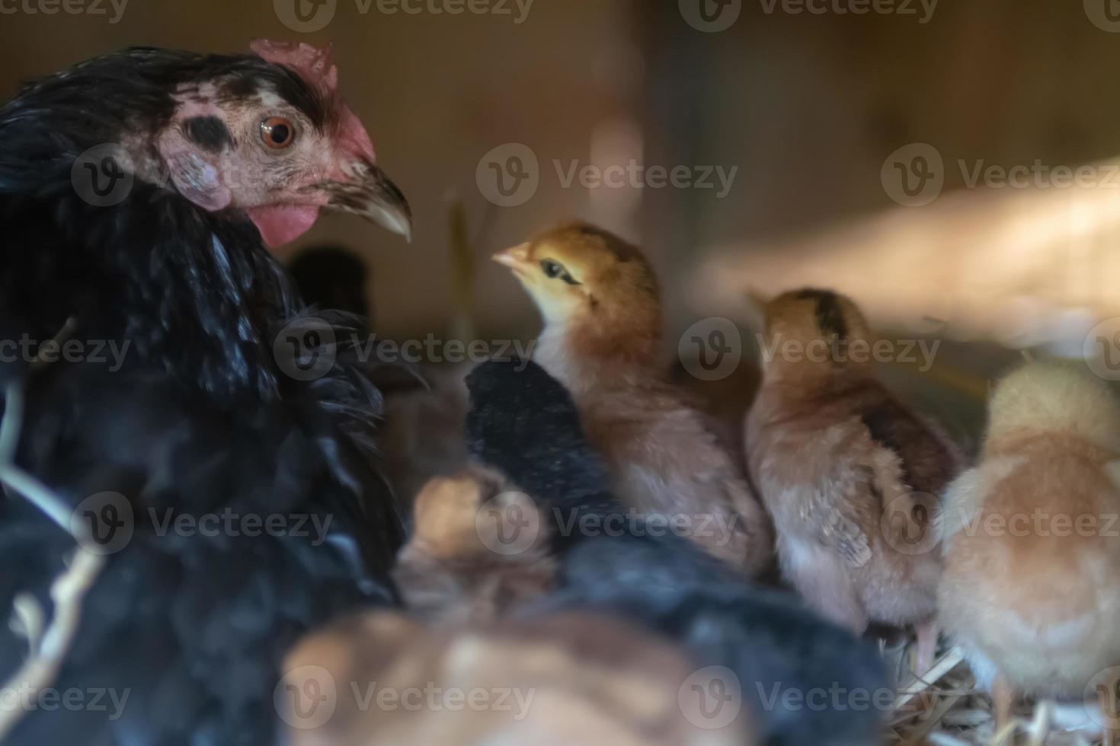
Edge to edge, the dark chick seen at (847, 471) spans 1.9 inches.
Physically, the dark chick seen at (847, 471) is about 3.9 inches in length.
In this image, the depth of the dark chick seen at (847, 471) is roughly 12.2 inches.
